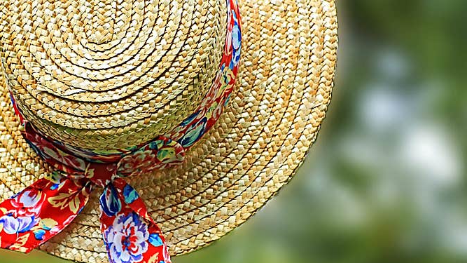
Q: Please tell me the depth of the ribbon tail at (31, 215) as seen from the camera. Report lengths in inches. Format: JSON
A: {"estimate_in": 34.9}
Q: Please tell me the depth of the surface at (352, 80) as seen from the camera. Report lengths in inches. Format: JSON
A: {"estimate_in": 44.5}
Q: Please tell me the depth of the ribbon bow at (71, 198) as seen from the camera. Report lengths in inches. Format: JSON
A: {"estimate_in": 35.2}
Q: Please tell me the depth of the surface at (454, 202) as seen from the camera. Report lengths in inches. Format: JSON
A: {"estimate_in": 43.7}
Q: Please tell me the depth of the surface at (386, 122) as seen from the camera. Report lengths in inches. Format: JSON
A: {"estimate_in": 44.3}
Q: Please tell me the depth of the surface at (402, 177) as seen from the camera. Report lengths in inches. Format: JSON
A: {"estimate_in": 43.4}
